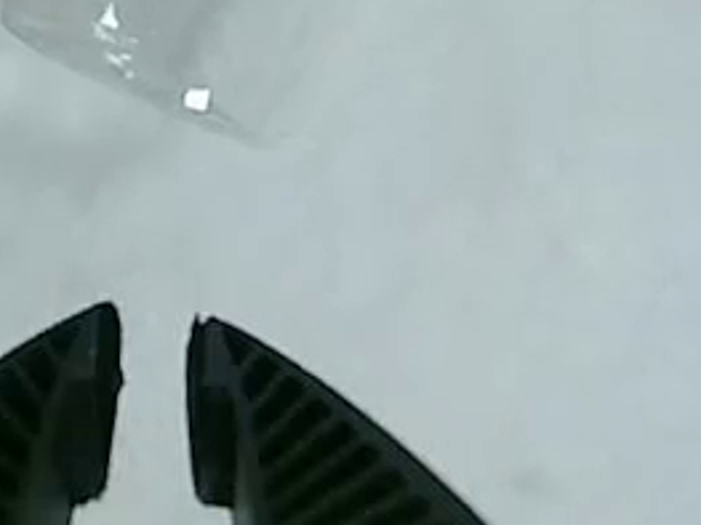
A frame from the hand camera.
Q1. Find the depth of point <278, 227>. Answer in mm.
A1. 202 millimetres

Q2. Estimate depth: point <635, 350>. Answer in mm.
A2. 232 millimetres

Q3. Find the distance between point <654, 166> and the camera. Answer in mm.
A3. 222 millimetres

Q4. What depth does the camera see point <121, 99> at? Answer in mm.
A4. 188 millimetres

